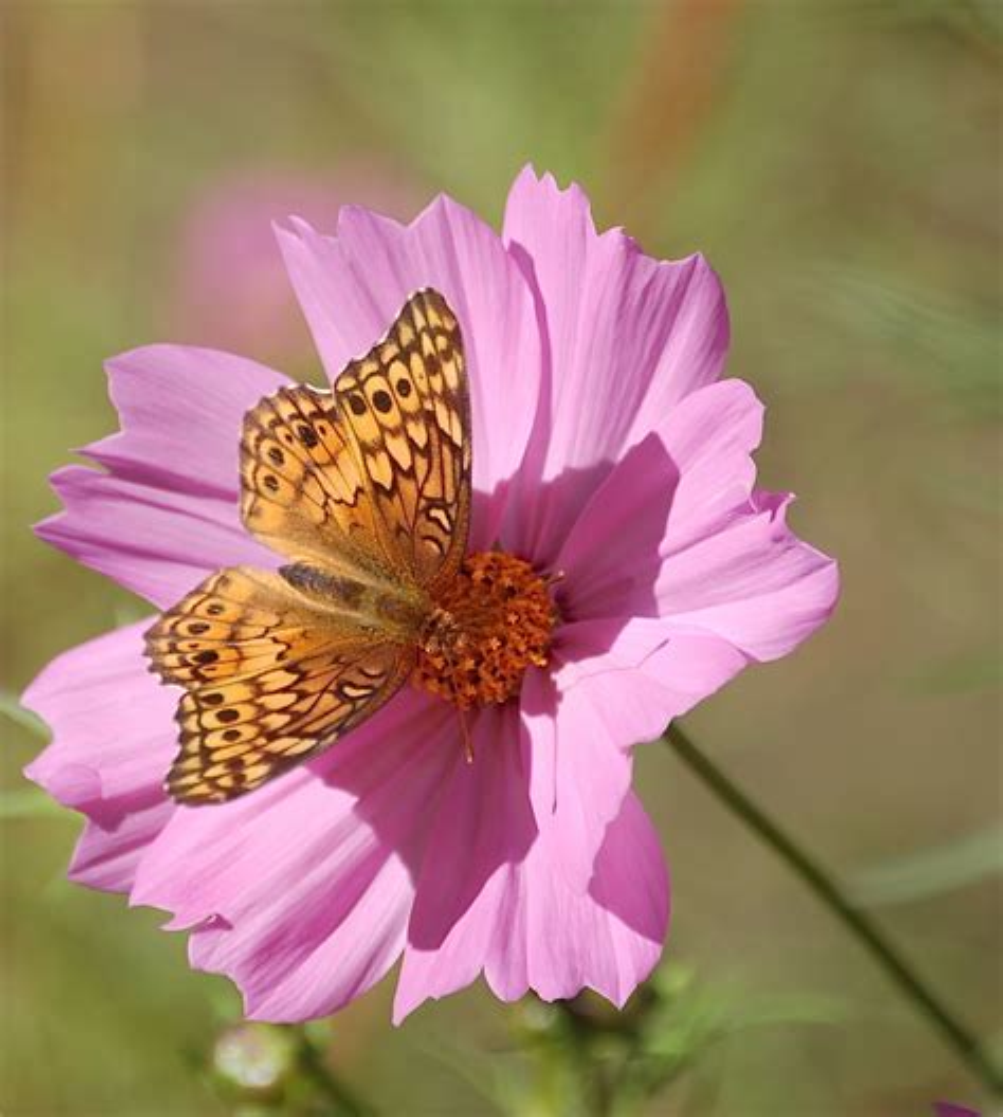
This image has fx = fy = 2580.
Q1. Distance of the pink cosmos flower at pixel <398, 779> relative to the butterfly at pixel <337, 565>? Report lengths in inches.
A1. 0.9 inches.

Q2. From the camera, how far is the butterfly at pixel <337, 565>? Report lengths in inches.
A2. 9.6 inches.

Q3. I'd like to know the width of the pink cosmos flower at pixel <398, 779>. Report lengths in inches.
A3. 3.1 inches.

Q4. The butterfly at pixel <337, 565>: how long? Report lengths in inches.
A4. 2.0 inches.

